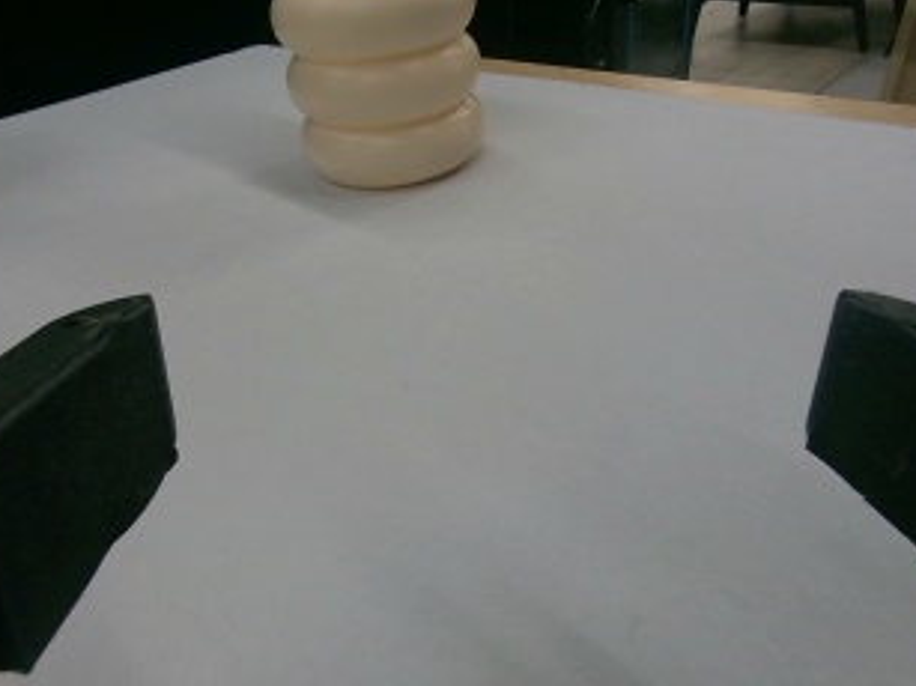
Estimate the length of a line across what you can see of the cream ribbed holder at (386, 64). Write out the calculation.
Actual span ≈ 9.4 cm
Opposite edges: (290, 86), (474, 71)
Span in the image = √((474 − 290)² + (86 − 71)²) = 185 px
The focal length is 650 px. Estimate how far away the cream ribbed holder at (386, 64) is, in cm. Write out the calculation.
Distance from the camera = focal length × actual span / span in the image = 650 × 9.4 / 185 = 33.0 cm
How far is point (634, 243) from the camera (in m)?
0.273
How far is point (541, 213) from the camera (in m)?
0.305
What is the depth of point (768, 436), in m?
0.178
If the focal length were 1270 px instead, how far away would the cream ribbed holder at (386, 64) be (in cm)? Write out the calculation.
Distance from the camera = focal length × actual span / span in the image = 1270 × 9.4 / 185 = 64.5 cm
